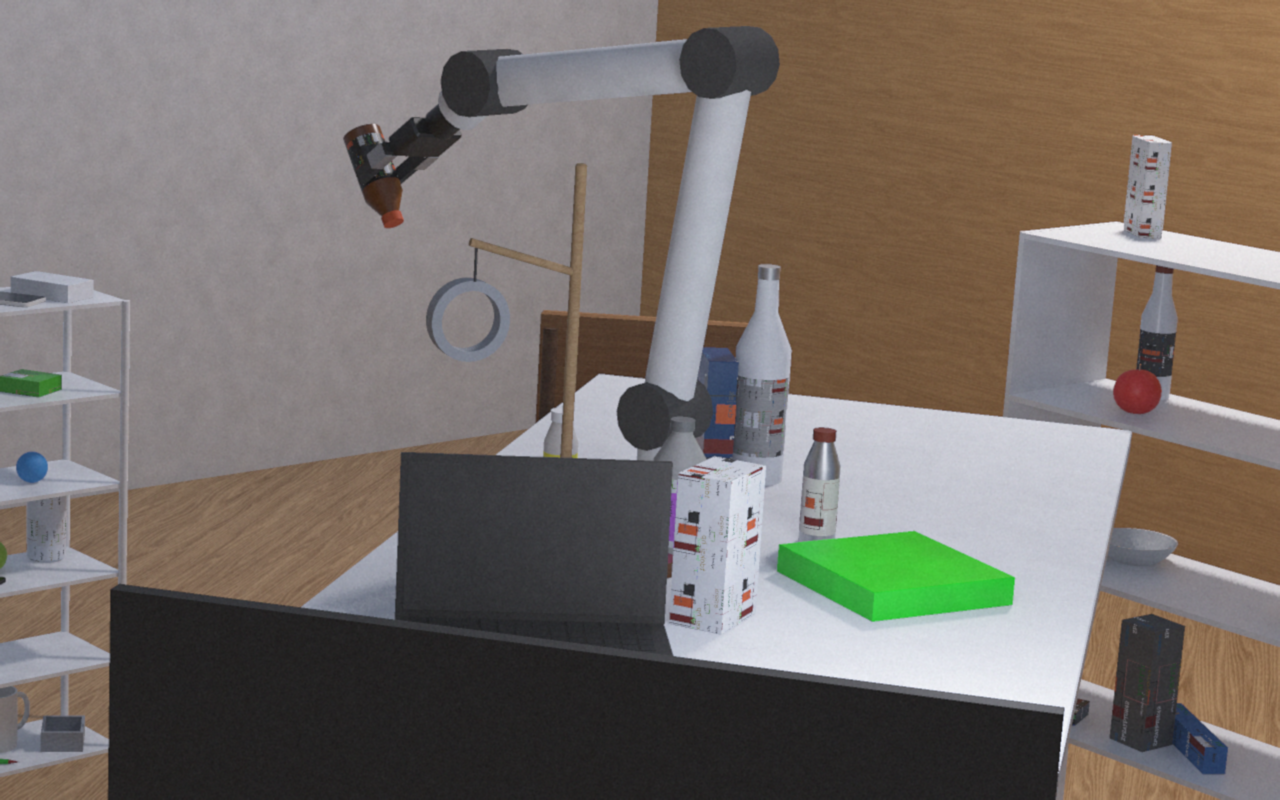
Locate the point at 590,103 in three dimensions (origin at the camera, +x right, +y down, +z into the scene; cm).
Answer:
(-14.3, -85.6, 731.1)

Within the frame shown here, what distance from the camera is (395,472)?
6823mm

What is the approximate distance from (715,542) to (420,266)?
4271 mm

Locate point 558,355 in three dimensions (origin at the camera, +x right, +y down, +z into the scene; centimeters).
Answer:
(-15.1, -8.2, 469.3)

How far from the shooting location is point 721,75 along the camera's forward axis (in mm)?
3173

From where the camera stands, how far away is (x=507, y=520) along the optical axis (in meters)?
2.797

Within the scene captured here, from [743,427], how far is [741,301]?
3.821 metres

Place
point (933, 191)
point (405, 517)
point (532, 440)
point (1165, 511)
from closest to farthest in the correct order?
point (405, 517) < point (532, 440) < point (1165, 511) < point (933, 191)

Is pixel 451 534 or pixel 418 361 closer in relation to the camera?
pixel 451 534

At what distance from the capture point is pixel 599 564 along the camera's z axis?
2812 millimetres

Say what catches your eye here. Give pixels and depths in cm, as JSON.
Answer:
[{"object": "bottle", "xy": [820, 488], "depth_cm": 319.6}]

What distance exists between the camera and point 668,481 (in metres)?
2.808

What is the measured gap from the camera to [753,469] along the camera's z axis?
286.1 centimetres

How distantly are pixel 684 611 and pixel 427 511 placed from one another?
31.4 cm

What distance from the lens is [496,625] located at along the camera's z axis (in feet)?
9.145

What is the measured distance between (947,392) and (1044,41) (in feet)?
3.208

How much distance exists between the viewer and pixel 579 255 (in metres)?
3.125

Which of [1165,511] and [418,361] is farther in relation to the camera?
[418,361]
